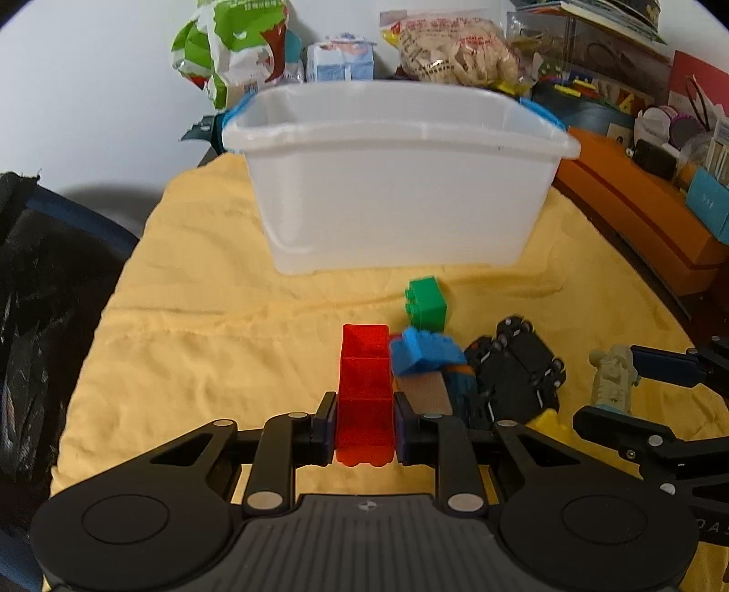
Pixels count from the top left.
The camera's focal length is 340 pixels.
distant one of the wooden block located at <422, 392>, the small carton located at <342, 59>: The small carton
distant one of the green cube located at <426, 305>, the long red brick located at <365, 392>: The green cube
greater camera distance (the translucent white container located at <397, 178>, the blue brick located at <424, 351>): The translucent white container
